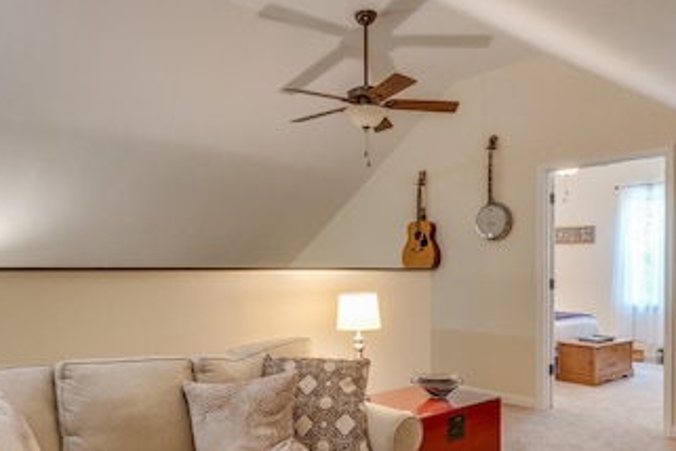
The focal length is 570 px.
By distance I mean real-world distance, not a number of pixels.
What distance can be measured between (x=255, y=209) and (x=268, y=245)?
0.71 meters

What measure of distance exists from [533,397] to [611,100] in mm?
2390

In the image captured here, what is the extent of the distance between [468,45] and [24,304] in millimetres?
3281

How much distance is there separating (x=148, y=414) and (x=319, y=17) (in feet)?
8.44

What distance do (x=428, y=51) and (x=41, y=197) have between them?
9.84ft

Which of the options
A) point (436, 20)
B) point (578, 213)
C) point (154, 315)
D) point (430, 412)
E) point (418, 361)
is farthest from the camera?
point (578, 213)

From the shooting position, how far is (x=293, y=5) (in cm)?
348

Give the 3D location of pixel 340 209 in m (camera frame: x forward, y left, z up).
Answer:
(6.18, -0.02, 0.14)

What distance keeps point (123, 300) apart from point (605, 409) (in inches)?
151

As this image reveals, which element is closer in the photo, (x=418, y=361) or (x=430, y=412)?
(x=430, y=412)

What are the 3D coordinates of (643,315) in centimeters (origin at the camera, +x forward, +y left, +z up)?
(686, -365, -110)

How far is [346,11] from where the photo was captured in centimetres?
357

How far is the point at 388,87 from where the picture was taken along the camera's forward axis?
10.3ft

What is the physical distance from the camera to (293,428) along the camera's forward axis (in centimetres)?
227

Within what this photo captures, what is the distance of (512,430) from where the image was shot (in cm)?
408

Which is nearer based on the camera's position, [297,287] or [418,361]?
[297,287]

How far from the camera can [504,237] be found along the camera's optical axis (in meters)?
4.94

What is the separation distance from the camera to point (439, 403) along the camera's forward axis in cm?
288

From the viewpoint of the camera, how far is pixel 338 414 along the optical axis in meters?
2.31

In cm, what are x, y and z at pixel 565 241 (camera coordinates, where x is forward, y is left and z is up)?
(762, -299, -24)

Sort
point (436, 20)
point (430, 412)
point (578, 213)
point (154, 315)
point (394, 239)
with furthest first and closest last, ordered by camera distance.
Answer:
point (578, 213), point (394, 239), point (436, 20), point (154, 315), point (430, 412)

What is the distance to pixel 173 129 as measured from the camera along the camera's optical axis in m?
4.08
